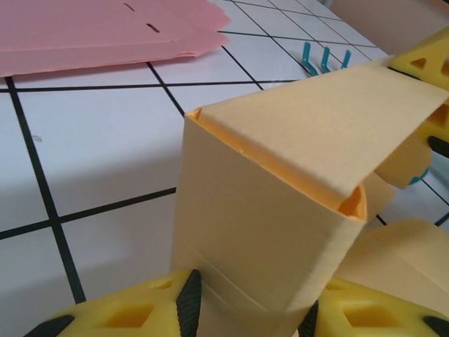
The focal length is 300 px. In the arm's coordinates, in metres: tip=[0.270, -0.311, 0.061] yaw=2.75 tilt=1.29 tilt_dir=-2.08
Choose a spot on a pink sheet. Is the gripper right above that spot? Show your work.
Pink sheet: at (63, 28)
Spot straight below the gripper: (247, 283)
Offset right in the image: about -0.139 m
Offset up in the image: about 0.211 m
Image right, in the arm's axes = (cos(yaw), sin(yaw)) = (cos(2.75), sin(2.75)) = (-0.924, 0.382)
Image up, in the arm's axes = (-sin(yaw), cos(yaw)) = (-0.382, -0.924)
Move = offset right * image right + offset up * image up = -0.139 * (-0.924, 0.382) + 0.211 * (-0.382, -0.924) = (0.048, -0.248) m
Goal = tip + move = (0.270, -0.311) + (0.048, -0.248) = (0.318, -0.559) m
Distance to move = sqrt(0.048^2 + (-0.248)^2) = 0.253 m
Lined up (within 0.02 m)? 0.253 >= 0.02, so no
